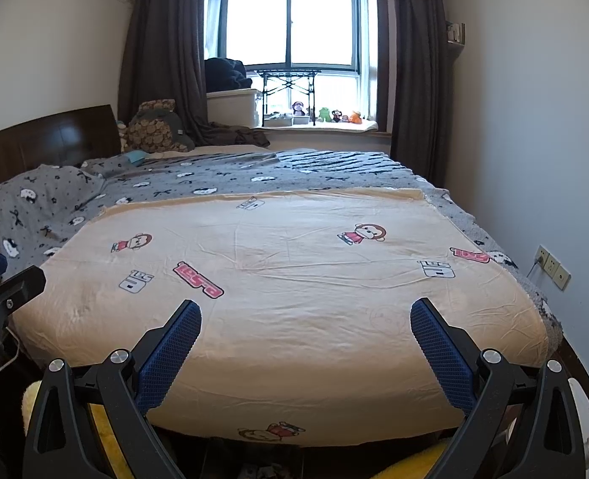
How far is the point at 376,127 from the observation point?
1.747m

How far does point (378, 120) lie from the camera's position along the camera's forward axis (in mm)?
1744

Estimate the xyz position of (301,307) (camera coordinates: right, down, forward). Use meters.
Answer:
(0.010, 0.104, 0.391)

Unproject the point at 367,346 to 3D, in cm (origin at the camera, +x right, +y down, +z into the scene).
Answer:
(9.6, 14.4, 32.0)

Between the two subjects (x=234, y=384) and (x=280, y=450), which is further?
(x=280, y=450)

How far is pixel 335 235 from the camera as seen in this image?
1.955 feet

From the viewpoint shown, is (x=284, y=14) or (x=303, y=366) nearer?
(x=303, y=366)

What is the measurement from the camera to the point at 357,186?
86.4cm

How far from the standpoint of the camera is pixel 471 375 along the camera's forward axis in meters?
0.061

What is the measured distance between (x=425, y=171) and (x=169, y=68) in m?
2.077

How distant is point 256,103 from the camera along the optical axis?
5.868 ft

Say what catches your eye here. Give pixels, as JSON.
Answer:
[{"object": "wall socket", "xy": [551, 268]}]

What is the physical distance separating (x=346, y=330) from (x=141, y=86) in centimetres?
218.5

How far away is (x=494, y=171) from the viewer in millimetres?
1210

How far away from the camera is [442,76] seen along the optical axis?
1389 millimetres

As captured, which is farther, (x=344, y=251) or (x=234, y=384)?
(x=344, y=251)

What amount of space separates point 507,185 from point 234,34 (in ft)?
8.790

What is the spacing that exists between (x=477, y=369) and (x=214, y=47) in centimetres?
279.8
